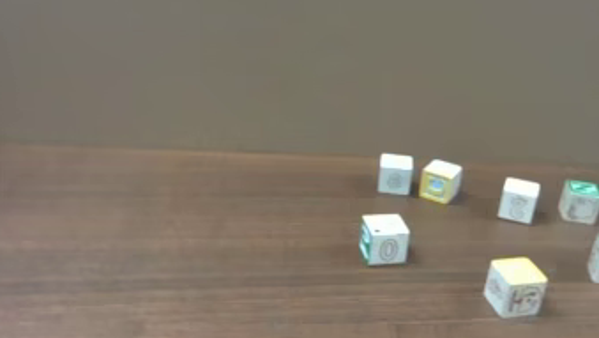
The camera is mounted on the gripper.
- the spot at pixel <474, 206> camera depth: 53.6 cm
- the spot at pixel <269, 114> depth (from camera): 61.7 cm
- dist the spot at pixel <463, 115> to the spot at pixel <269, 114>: 20.9 cm
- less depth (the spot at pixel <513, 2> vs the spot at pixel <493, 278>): the spot at pixel <493, 278>
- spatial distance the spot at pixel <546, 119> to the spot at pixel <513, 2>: 13.5 cm
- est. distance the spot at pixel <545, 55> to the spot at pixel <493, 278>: 30.0 cm
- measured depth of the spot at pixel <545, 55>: 58.8 cm
